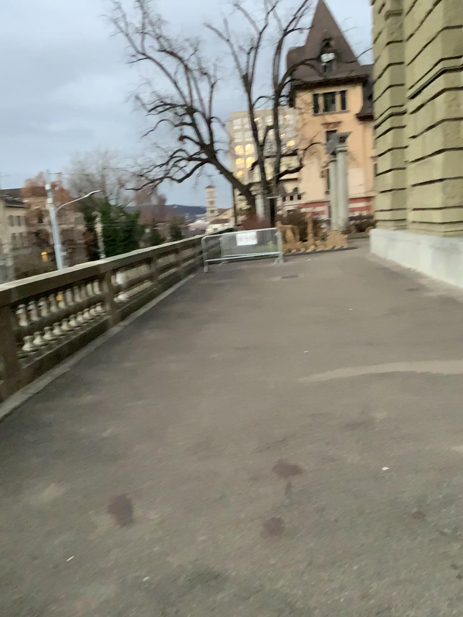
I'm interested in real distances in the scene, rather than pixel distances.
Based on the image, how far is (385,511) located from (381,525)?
123 mm

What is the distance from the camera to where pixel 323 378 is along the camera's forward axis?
4543mm

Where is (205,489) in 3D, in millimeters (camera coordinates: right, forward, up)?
(-145, 2902, -1067)

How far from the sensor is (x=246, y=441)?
3.48 meters

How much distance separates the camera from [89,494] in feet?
9.96

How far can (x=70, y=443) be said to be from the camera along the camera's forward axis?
384 cm

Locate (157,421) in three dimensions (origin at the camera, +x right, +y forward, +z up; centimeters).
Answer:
(-58, 405, -95)

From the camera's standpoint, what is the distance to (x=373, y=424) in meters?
3.48

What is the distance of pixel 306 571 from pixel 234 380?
269cm

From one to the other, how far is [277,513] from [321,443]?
2.65 ft

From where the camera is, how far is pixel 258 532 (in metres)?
2.44

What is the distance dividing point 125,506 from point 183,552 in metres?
0.59

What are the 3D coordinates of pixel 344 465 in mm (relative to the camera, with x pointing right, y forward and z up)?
(667, 2973, -953)

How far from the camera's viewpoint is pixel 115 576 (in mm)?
2281

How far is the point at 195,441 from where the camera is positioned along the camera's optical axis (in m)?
3.58

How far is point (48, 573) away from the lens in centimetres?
237
